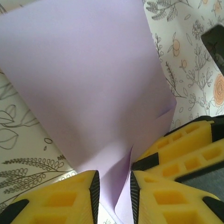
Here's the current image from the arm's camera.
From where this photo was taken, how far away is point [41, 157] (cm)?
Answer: 9.1 cm.
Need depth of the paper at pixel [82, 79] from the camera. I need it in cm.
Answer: 10.1 cm.
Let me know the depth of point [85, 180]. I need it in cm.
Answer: 7.9 cm.
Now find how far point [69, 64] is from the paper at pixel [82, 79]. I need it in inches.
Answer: 0.4 in.
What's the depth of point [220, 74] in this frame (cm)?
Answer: 21.4 cm.
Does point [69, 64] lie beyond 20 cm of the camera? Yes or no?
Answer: No.
